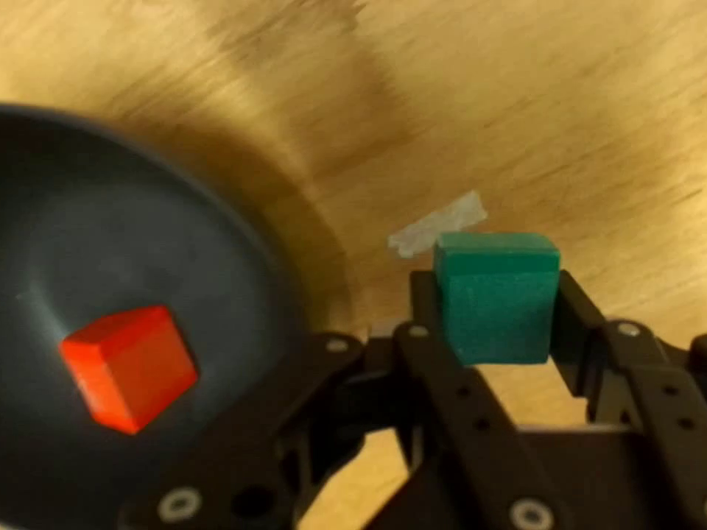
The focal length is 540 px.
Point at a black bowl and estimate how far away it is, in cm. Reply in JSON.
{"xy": [101, 235], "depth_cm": 22.9}
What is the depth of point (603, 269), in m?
0.225
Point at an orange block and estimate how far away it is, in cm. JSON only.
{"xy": [129, 367], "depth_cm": 21.8}
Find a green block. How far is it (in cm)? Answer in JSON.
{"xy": [502, 316], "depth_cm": 15.2}
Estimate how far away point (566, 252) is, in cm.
22.3
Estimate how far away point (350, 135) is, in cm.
20.8
